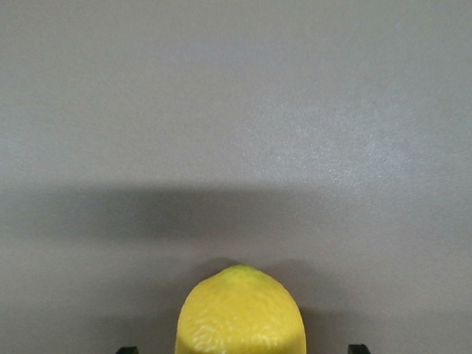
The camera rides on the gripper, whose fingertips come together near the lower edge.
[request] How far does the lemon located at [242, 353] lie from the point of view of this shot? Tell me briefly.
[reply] 15.9 centimetres.
